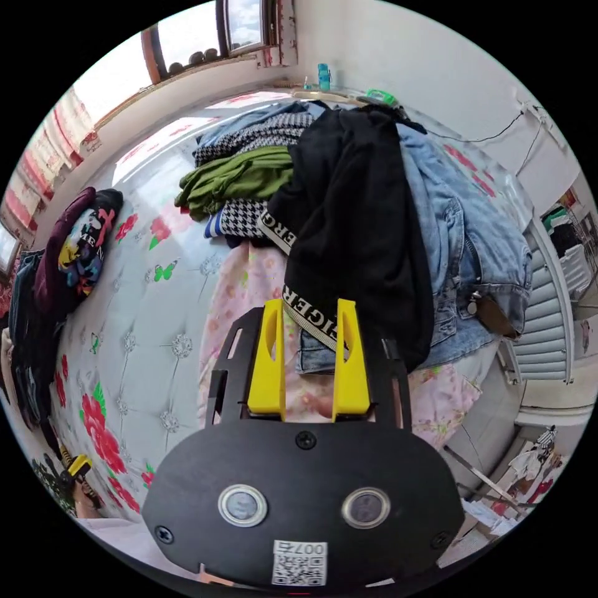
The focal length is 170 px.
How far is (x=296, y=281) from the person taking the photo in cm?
17.8

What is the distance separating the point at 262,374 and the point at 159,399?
231mm

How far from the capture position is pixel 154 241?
0.815 feet

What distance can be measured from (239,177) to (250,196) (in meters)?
0.043

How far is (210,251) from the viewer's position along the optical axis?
0.234 m

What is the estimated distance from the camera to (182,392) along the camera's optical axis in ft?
0.590

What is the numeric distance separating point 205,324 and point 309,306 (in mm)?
131

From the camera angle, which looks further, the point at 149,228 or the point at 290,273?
the point at 149,228

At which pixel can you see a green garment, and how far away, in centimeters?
(243, 177), 21.2 centimeters

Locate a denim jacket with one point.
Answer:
(461, 237)

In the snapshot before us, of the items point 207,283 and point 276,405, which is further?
point 207,283

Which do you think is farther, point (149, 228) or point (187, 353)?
point (149, 228)

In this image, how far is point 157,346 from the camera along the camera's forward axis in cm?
19.6

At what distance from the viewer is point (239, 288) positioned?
20.5cm

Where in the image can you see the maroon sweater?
(50, 265)

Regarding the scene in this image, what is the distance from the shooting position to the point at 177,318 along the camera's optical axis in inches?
8.12

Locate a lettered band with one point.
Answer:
[310, 318]

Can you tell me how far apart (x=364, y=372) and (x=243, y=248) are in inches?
8.32

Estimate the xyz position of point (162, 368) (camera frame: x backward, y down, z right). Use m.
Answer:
(-0.188, 0.086, -0.190)

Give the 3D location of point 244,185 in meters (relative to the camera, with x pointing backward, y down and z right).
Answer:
(-0.210, -0.172, -0.080)

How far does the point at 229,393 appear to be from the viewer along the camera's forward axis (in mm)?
64
